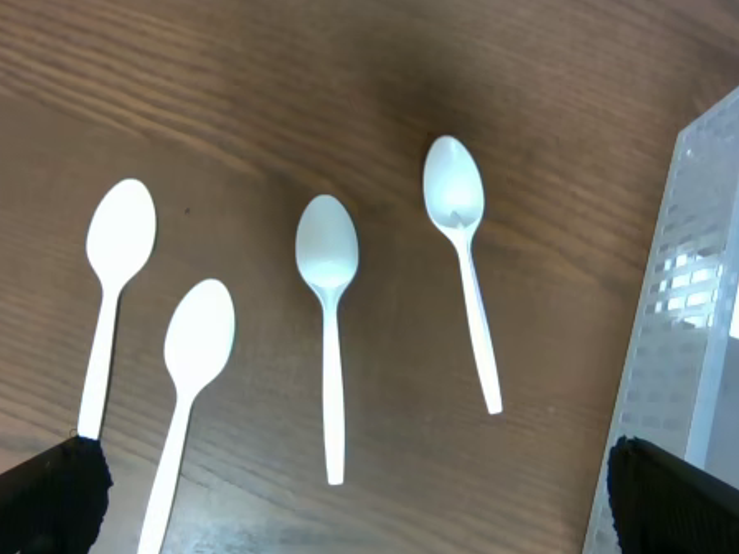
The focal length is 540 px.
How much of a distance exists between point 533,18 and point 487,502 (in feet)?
1.04

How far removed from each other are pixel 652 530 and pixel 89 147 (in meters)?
0.34

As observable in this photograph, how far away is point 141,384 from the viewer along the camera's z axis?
0.973 feet

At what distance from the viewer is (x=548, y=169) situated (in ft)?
1.16

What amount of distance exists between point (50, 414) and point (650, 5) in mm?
474

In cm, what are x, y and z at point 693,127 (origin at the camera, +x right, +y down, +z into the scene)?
(21.0, -9.7, 35.2)

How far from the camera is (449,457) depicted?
0.31 metres

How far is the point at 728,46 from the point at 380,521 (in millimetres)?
403

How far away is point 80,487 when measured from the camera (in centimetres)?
8.6

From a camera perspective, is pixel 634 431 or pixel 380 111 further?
pixel 380 111

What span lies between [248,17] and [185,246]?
157 millimetres

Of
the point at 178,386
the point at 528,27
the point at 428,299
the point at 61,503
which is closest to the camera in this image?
the point at 61,503

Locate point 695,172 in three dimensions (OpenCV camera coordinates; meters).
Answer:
(0.196, -0.063, 0.327)

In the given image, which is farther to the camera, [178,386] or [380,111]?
[380,111]

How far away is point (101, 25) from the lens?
330mm

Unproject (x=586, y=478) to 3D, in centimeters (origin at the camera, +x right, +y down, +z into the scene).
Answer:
(12.9, 12.0, 32.1)

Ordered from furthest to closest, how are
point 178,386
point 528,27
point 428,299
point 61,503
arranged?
point 528,27 > point 428,299 > point 178,386 > point 61,503

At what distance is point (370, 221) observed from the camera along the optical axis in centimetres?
33.1

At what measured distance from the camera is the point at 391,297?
324 millimetres

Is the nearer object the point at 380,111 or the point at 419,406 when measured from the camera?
the point at 419,406

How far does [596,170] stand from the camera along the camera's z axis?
0.36 meters

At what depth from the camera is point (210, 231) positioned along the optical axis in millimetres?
317

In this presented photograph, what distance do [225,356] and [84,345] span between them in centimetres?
7.9
